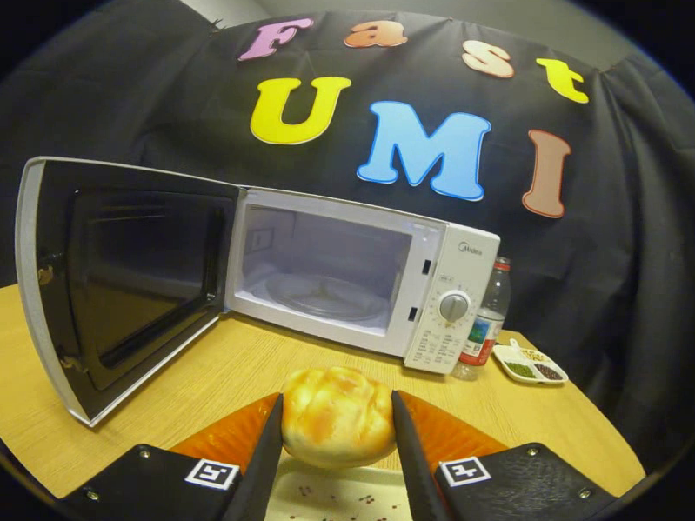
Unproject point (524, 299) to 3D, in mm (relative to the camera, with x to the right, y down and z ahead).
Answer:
(490, 113, 675)

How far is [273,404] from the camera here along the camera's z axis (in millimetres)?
119

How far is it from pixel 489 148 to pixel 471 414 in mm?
711

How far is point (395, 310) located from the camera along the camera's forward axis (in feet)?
1.283

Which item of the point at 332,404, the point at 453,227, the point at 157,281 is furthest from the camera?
the point at 453,227

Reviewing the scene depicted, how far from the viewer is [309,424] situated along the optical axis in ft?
0.350

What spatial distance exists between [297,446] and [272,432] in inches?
0.78

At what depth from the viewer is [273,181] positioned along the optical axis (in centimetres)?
78.6

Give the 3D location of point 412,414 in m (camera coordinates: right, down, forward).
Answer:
(0.031, 0.079, 0.109)

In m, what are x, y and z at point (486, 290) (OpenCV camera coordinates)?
(0.200, 0.045, 0.372)

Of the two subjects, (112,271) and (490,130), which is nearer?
(112,271)

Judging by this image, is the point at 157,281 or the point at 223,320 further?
the point at 223,320

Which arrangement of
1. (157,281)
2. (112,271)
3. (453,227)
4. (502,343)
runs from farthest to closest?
(502,343)
(453,227)
(157,281)
(112,271)

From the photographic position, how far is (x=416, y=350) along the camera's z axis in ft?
1.234

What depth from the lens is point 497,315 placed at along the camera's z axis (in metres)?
0.369

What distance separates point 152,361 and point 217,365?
9.0cm

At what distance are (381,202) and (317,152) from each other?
0.248 metres

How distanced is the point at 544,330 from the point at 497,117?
0.713m

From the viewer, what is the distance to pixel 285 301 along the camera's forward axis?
48.1 cm

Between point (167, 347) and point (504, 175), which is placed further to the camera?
point (504, 175)

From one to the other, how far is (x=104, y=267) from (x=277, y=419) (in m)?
0.215

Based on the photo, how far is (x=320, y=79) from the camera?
0.732 m

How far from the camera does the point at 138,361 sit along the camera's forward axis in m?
0.223
